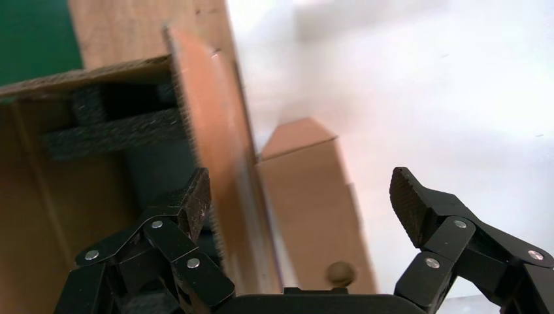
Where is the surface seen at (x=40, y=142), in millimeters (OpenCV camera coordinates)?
(-339, -26, 403)

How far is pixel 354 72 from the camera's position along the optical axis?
0.366 meters

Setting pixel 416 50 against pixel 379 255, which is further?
pixel 379 255

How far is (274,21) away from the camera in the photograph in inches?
13.79

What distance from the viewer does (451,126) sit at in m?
0.382

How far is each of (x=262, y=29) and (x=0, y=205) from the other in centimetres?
38.6

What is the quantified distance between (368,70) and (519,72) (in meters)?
0.188

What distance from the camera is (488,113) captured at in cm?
37.4

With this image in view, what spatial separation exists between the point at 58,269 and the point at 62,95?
25.4cm

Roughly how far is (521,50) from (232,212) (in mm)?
397

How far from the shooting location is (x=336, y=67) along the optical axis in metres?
0.365

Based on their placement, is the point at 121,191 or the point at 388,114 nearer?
the point at 388,114

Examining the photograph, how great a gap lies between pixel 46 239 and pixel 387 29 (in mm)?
531

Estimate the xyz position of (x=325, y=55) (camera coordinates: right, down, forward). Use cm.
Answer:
(6.1, -13.3, 36.1)

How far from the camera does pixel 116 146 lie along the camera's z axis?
37.0cm

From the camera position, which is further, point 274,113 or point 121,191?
point 121,191

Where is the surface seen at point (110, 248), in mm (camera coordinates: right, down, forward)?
(-57, 30, 96)

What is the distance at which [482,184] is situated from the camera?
0.406 metres

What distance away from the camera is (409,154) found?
1.303ft

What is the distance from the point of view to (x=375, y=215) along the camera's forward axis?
1.412 ft

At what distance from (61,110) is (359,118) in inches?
17.76
